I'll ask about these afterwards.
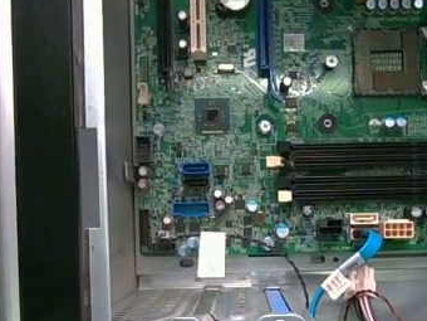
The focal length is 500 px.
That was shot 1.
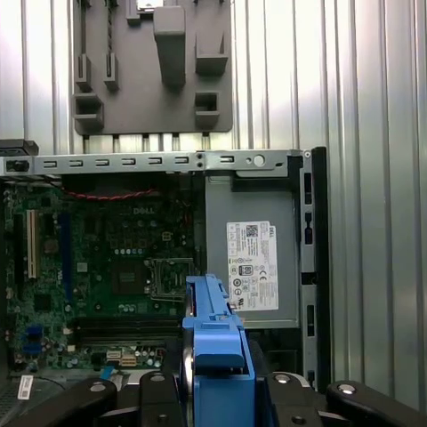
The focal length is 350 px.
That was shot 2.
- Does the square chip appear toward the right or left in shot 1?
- right
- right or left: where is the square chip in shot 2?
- left
